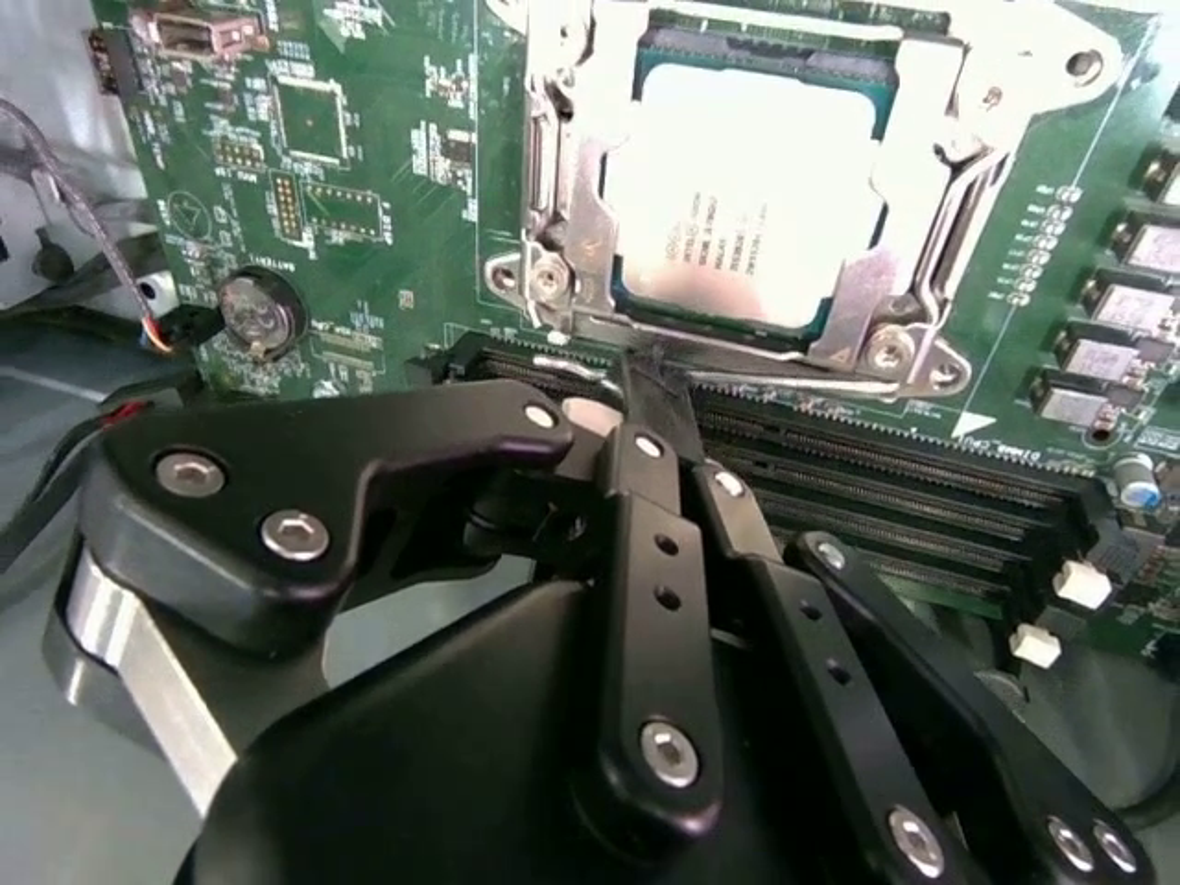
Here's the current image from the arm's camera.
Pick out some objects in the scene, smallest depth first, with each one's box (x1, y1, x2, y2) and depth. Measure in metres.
metal CPU socket bracket: [485, 0, 1123, 396]; 0.112 m
cylindrical capacitor: [1114, 454, 1162, 509]; 0.138 m
green motherboard: [94, 0, 1180, 653]; 0.155 m
black RAM slot: [419, 336, 1125, 610]; 0.160 m

